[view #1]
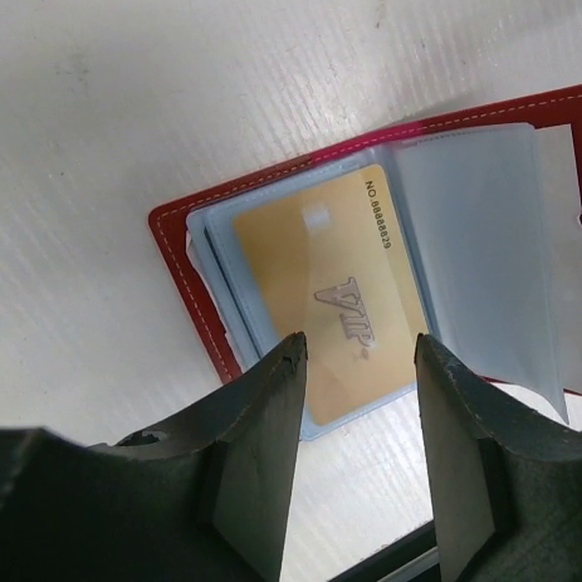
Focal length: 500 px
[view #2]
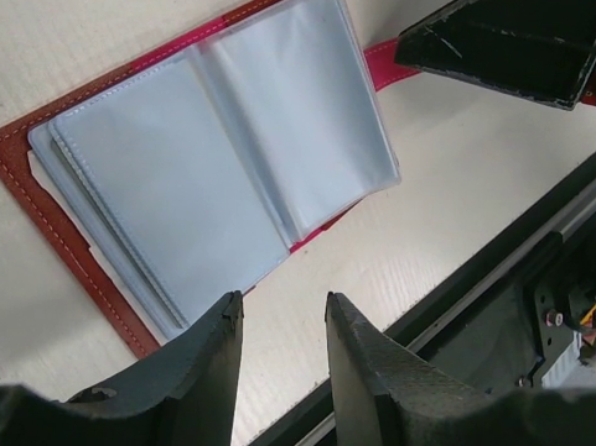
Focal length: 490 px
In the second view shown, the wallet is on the left.
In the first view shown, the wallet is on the right.
